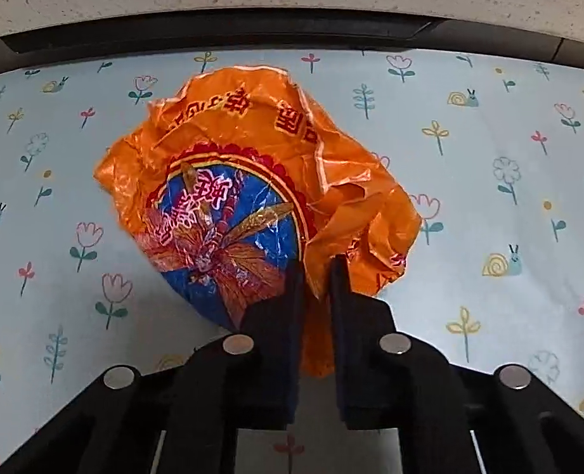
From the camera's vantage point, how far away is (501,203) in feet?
0.53

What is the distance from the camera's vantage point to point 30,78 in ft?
0.70

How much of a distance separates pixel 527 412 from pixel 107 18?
10.09 inches

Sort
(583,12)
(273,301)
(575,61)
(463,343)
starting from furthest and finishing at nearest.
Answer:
(575,61)
(583,12)
(463,343)
(273,301)

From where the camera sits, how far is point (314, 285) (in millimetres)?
114

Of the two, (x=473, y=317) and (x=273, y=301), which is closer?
(x=273, y=301)

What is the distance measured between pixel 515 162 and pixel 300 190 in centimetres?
12.4

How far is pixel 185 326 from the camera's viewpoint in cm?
14.4

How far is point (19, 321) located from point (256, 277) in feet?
0.39

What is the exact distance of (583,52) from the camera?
0.20 m

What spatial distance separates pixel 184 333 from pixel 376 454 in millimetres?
83

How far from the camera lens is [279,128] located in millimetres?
121

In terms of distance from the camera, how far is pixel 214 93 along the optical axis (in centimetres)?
12.6

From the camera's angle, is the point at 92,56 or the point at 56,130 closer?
the point at 56,130

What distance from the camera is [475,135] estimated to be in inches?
7.00

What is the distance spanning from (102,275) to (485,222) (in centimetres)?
16.7

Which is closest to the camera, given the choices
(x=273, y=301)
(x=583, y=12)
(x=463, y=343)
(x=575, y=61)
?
(x=273, y=301)

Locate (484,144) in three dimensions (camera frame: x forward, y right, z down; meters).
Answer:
(0.176, 0.097, -0.044)

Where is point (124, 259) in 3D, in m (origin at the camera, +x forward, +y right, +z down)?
(0.156, -0.071, 0.012)

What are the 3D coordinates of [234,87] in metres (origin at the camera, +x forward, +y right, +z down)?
(0.126, -0.020, -0.051)

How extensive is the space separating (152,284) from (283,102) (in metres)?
0.09

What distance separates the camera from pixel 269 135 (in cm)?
12.1

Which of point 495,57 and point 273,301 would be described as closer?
point 273,301
